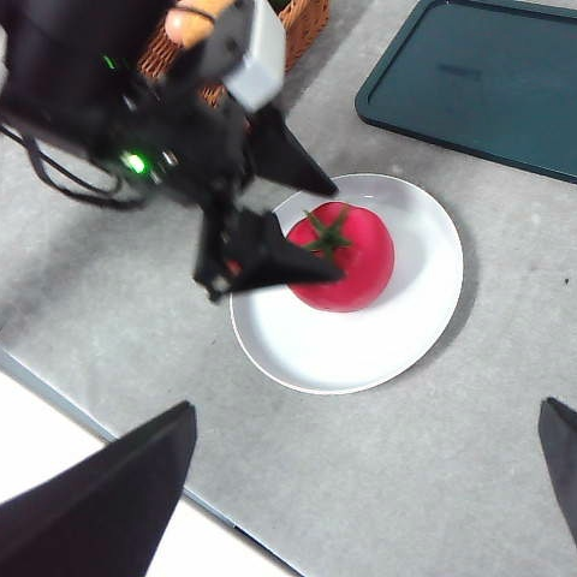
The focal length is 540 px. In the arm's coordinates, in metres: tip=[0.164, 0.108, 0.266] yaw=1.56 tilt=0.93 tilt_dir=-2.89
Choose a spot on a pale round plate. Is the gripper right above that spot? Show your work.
Pale round plate: at (308, 349)
Where the gripper would land: (495, 529)
Gap right in the picture ≈ -0.124 m
Gap up in the picture ≈ 0.125 m
Picture right, in the arm's axes = (cos(yaw), sin(yaw)) = (cos(1.56), sin(1.56)) = (0.011, 1.000)
Picture up, in the arm's axes = (-sin(yaw), cos(yaw)) = (-1.000, 0.011)
Move = gap right × picture right + gap up × picture up = -0.124 × (0.011, 1.000) + 0.125 × (-1.000, 0.011) = (-0.126, -0.123) m
Goal = tip + move = (0.164, 0.108) + (-0.126, -0.123) = (0.038, -0.015) m
Length of the move = √((-0.126)² + (-0.123)²) = 0.176 m
Lined up (within 0.02 m)? 0.176 ≥ 0.02, so no
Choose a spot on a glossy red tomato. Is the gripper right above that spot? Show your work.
Glossy red tomato: at (343, 233)
Where the gripper would land: (495, 529)
Gap right in the picture ≈ -0.075 m
Gap up in the picture ≈ 0.178 m
Picture right, in the arm's axes = (cos(yaw), sin(yaw)) = (cos(1.56), sin(1.56)) = (0.011, 1.000)
Picture up, in the arm's axes = (-sin(yaw), cos(yaw)) = (-1.000, 0.011)
Move = gap right × picture right + gap up × picture up = -0.075 × (0.011, 1.000) + 0.178 × (-1.000, 0.011) = (-0.179, -0.073) m
Goal = tip + move = (0.164, 0.108) + (-0.179, -0.073) = (-0.015, 0.035) m
Length of the move = √((-0.179)² + (-0.073)²) = 0.193 m
Lined up (within 0.02 m)? 0.193 ≥ 0.02, so no
